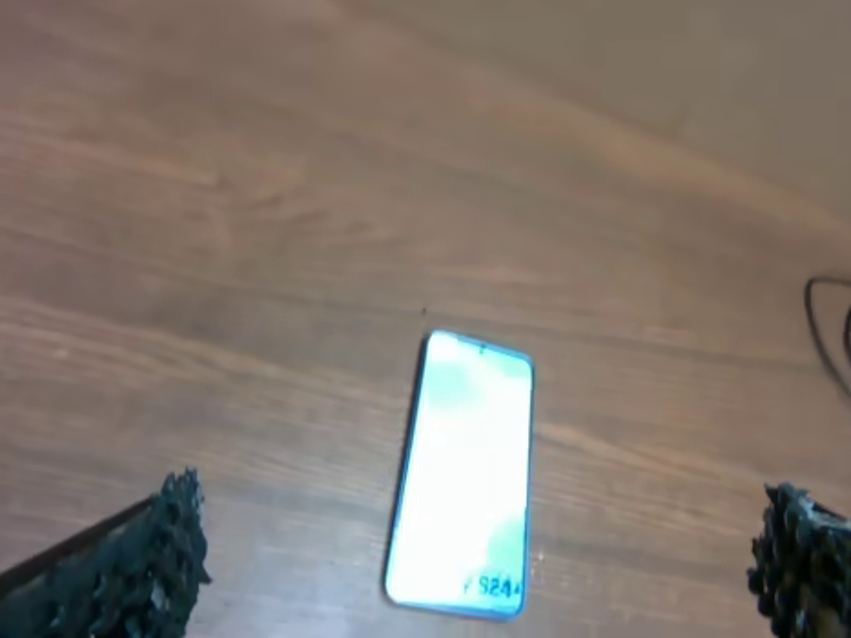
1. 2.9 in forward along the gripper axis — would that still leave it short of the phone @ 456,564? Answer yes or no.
Yes.
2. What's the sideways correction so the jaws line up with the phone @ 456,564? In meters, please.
Left 0.016 m.
